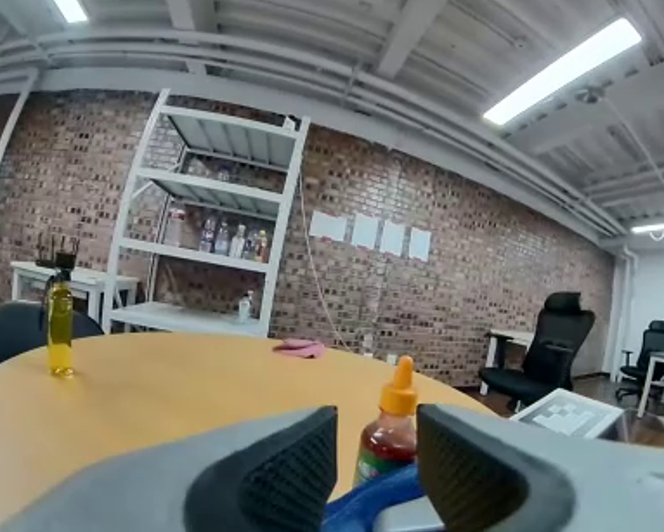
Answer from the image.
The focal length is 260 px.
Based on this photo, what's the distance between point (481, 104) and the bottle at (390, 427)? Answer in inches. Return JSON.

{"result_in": 116.7}

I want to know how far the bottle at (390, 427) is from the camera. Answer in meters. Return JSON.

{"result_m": 0.191}

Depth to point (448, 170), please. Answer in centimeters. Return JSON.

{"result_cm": 251.2}

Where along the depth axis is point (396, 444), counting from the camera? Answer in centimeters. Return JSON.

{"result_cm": 18.2}

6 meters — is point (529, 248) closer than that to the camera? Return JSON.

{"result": true}

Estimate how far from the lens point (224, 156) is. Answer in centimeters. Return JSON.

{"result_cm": 203.7}

